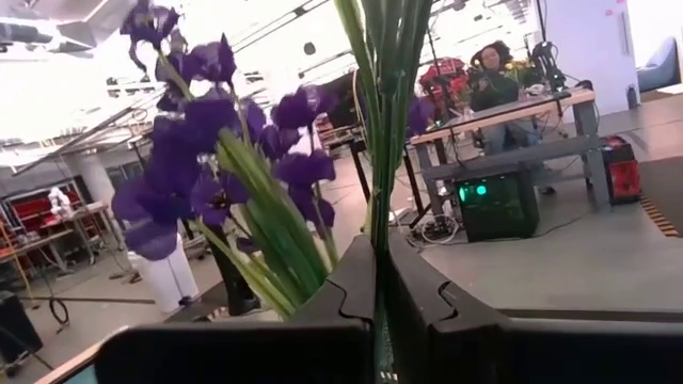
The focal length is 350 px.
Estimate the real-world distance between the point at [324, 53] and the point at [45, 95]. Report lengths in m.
approx. 3.10m

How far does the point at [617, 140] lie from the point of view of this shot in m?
approx. 2.40m

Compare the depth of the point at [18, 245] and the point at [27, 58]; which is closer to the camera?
the point at [27, 58]

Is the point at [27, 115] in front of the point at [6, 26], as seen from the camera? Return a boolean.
false

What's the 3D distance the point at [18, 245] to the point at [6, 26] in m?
approx. 2.45m

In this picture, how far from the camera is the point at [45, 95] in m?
approx. 3.70m

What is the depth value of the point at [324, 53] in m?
approx. 3.99m

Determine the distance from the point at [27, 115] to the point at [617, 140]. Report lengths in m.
approx. 5.56m

